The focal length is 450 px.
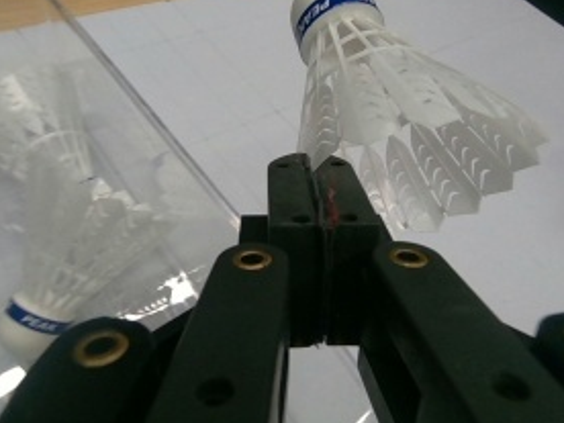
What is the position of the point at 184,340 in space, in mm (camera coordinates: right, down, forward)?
(-13, 17, 60)

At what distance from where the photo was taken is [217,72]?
1.088 feet

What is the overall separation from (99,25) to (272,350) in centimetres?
34.8

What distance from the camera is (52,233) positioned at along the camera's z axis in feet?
0.55

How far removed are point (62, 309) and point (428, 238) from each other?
20.9 cm

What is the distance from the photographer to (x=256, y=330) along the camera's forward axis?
2.41 inches

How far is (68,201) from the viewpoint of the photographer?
0.16 m

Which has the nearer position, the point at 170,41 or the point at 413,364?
the point at 413,364

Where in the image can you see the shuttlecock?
(391, 105)

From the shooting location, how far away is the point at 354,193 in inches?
3.83

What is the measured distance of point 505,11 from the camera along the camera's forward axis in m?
0.49

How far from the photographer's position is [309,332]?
8.9 cm

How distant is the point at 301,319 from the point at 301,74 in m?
0.29

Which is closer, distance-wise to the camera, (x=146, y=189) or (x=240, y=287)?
(x=240, y=287)

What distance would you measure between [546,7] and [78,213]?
596 millimetres

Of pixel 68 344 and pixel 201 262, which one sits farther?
pixel 201 262

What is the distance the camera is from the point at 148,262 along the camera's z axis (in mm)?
229

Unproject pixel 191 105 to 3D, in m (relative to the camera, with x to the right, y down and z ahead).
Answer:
(-0.062, -0.073, 0.305)
